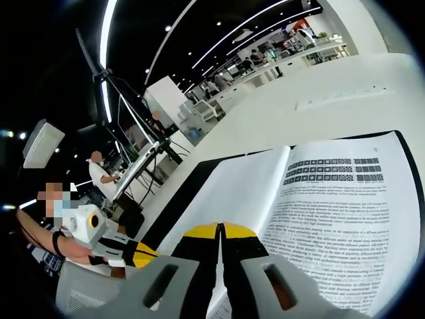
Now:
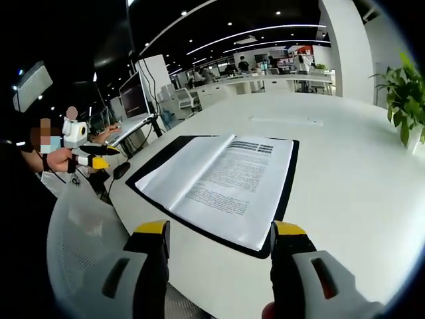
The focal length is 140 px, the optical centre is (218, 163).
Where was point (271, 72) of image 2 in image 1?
[281, 56]
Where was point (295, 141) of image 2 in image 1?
[397, 134]
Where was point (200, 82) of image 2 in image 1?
[216, 90]
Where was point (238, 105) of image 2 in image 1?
[267, 96]
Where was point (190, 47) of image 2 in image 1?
[193, 60]
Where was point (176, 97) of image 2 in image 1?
[197, 112]
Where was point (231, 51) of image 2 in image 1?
[234, 51]
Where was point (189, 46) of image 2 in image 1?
[191, 59]
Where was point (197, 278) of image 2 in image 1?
out of view
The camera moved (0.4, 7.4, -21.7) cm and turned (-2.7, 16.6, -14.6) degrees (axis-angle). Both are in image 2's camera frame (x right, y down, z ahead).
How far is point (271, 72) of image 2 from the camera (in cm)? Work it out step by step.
Same point in image 1: (281, 56)
Lens distortion: too large to triangulate
Estimated depth ≈ 328.6 cm
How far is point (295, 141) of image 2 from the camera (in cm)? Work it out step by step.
Same point in image 1: (397, 134)
Lens distortion: too large to triangulate
Estimated depth ≈ 34.5 cm
